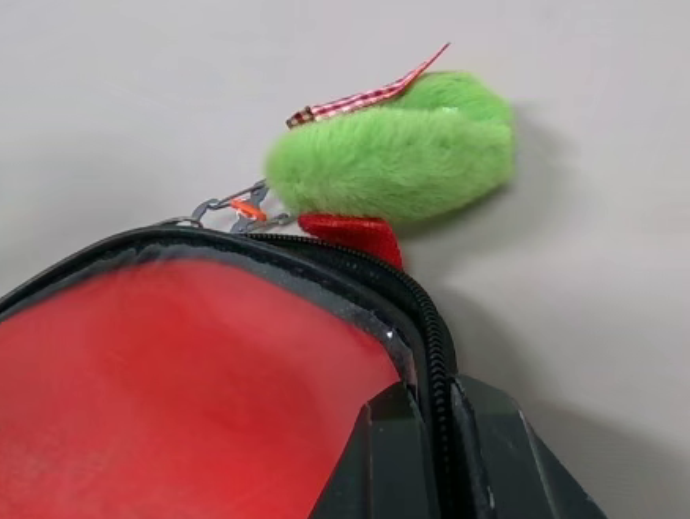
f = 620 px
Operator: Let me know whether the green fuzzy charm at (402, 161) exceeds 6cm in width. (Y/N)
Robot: N
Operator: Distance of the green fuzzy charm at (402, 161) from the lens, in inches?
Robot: 5.7in
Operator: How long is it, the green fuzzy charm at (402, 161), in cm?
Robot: 6.3cm
